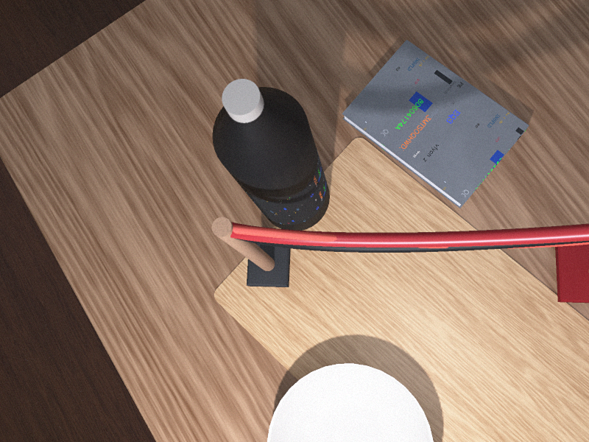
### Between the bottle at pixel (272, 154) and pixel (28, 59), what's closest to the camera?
bottle at pixel (272, 154)

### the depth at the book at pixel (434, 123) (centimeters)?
75.0

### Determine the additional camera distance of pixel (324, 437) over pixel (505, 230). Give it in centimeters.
18.7

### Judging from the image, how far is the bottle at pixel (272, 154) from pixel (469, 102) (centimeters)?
34.2

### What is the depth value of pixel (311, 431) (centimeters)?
70.5

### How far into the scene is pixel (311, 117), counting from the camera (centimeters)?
79.3

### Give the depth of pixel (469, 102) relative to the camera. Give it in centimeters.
75.0

